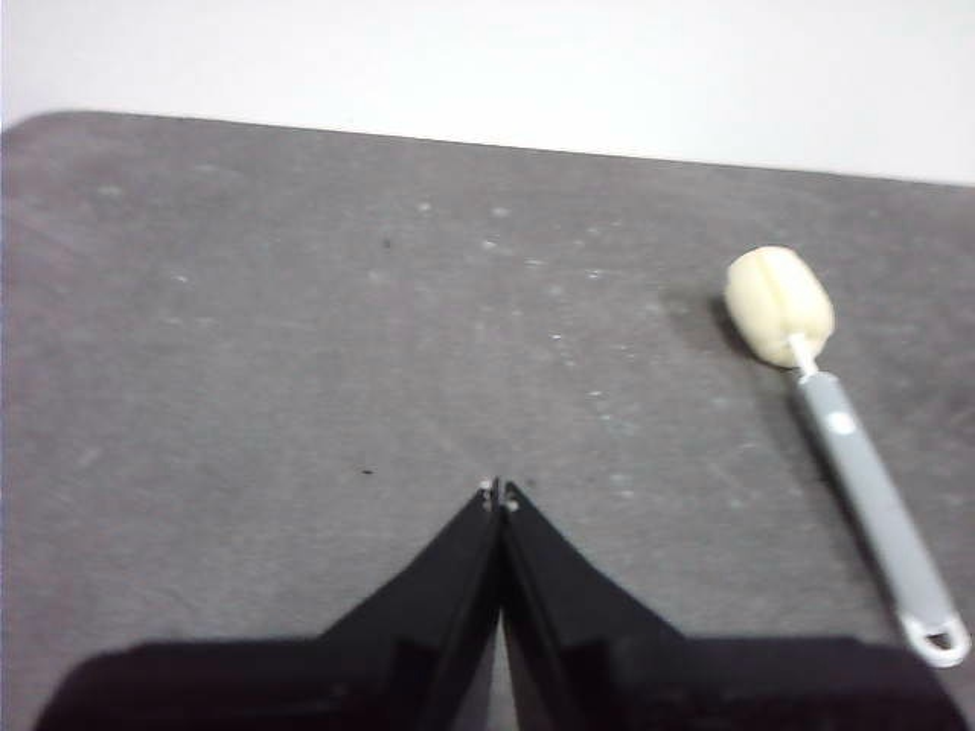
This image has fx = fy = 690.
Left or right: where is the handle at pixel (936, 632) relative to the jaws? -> Right.
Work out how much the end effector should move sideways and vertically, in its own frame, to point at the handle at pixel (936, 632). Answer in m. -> Right: 0.165 m, down: 0.115 m.
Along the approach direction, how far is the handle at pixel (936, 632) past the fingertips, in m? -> 0.096 m.
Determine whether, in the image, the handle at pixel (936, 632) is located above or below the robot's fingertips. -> Below.
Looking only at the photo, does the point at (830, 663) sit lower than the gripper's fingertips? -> Yes.
